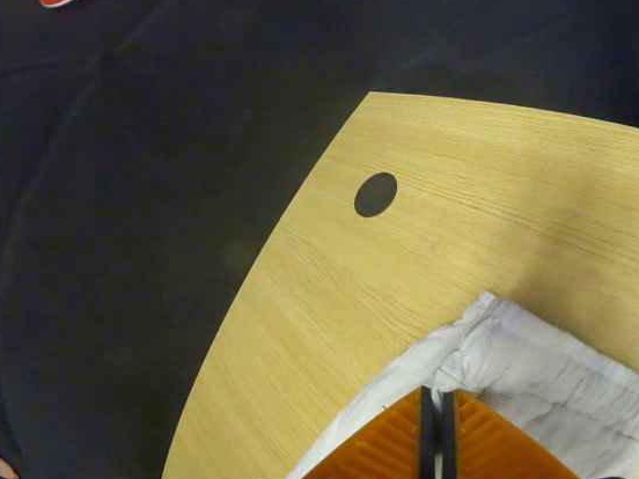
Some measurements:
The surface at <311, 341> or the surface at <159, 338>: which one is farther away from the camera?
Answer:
the surface at <159, 338>
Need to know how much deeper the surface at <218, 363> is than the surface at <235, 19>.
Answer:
16.7 centimetres
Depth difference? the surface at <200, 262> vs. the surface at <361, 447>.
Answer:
33.3 centimetres
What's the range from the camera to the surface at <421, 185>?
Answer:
35.3 centimetres
